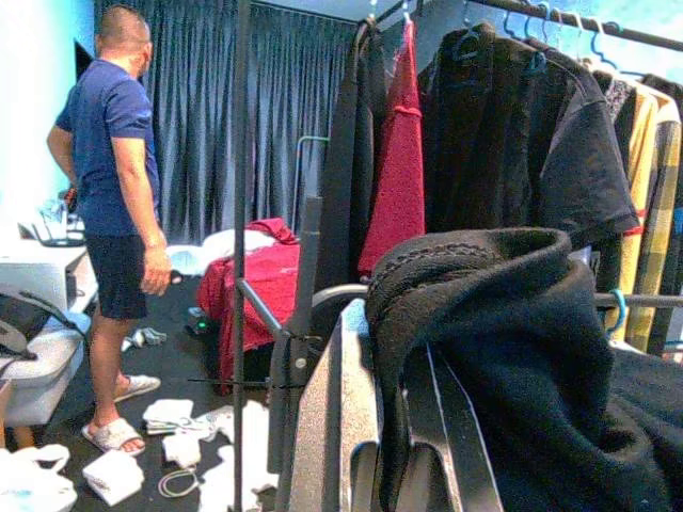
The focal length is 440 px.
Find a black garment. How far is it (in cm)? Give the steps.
Location: (354, 128)
Opposite edges: (328, 153), (374, 159)
Apparent size = sqrt((374 - 328)^2 + (159 - 153)^2) = 46 px
Actual size ≈ 6.7 cm
Distance from the camera = focal length * actual size / apparent size = 440 * 6.7 / 46 = 64.1 cm
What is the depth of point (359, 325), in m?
0.086
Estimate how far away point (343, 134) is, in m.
0.612
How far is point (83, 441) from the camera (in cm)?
153.6
